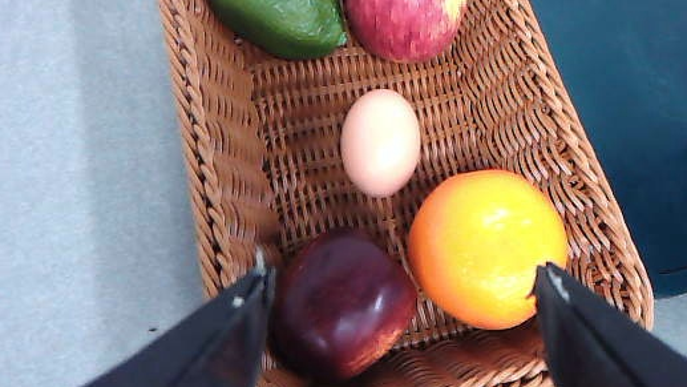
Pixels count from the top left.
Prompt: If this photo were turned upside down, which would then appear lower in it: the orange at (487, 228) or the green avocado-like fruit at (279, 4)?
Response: the green avocado-like fruit

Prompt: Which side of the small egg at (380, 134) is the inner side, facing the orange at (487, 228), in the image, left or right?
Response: right

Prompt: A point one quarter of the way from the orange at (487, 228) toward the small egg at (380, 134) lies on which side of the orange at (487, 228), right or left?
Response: left

